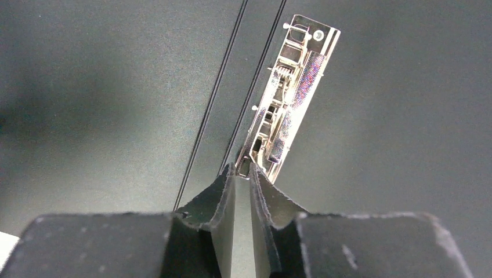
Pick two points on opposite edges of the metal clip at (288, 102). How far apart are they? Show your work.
True span ~ 2.7 cm
Opposite edges: (264, 93), (306, 109)
Apparent span = sqrt((306 - 264)**2 + (109 - 93)**2) = 45 px
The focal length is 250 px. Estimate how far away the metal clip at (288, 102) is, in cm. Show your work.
Depth = focal length * true span / apparent span = 250 * 2.7 / 45 = 15.0 cm
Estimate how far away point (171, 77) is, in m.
0.15
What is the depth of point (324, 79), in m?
0.15
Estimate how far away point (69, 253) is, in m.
0.03
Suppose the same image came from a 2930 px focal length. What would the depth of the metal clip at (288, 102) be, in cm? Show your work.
Depth = focal length * true span / apparent span = 2930 * 2.7 / 45 = 175.8 cm
